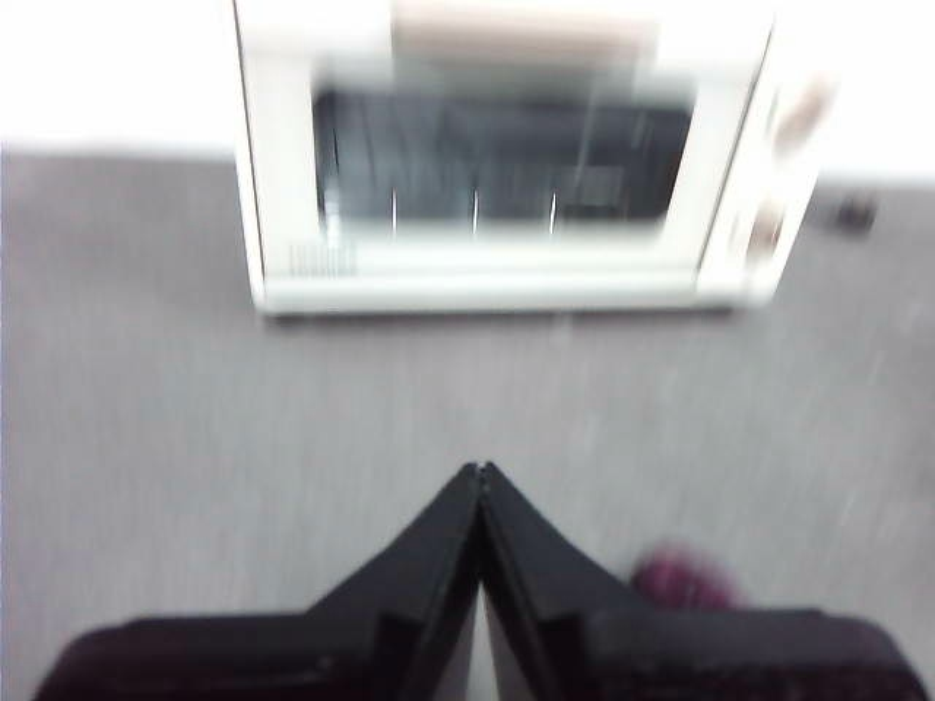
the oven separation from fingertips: 307 mm
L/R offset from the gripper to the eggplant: right: 93 mm
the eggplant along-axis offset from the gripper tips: 140 mm
